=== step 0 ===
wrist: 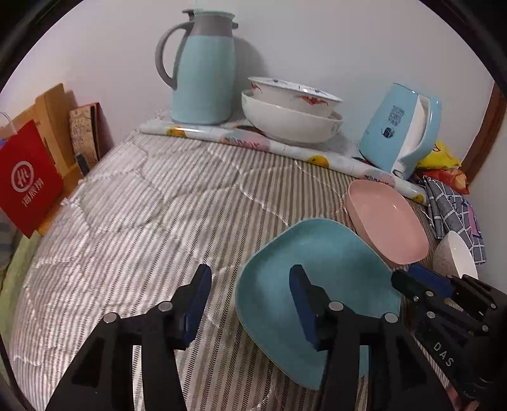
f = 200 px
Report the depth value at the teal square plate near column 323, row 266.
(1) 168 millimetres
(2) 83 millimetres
1

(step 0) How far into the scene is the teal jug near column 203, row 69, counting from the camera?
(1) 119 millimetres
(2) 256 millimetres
2

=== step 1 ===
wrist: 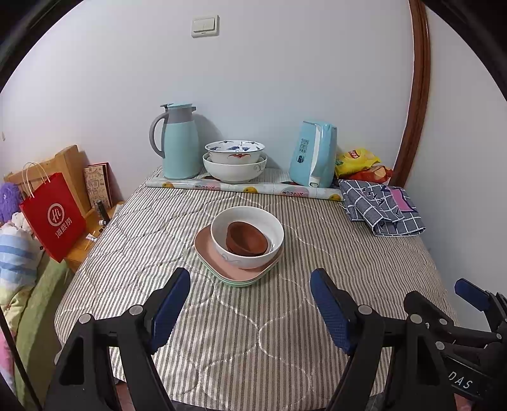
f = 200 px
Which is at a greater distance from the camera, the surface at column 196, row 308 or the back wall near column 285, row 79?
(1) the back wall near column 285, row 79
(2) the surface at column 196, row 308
1

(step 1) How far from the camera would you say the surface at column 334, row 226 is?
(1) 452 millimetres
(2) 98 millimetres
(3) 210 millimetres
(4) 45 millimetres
1

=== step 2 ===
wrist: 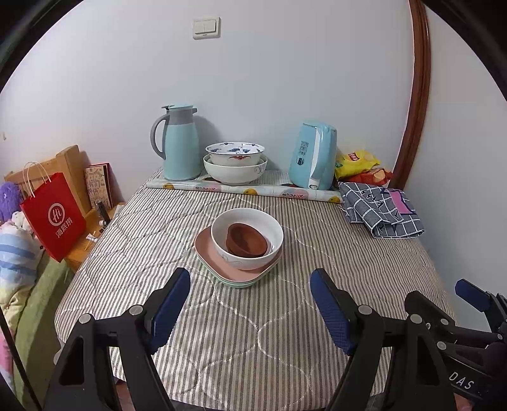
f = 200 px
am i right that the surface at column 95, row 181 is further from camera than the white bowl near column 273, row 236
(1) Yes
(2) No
1

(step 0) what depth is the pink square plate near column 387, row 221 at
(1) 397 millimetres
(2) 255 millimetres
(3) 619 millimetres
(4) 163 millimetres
2

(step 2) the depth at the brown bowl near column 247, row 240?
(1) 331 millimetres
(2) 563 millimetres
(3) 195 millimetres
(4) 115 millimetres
1

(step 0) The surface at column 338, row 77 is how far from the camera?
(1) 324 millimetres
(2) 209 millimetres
1

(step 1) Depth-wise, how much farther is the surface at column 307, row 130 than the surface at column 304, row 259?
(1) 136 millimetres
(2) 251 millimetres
1

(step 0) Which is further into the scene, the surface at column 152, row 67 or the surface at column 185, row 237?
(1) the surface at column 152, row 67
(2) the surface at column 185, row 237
1

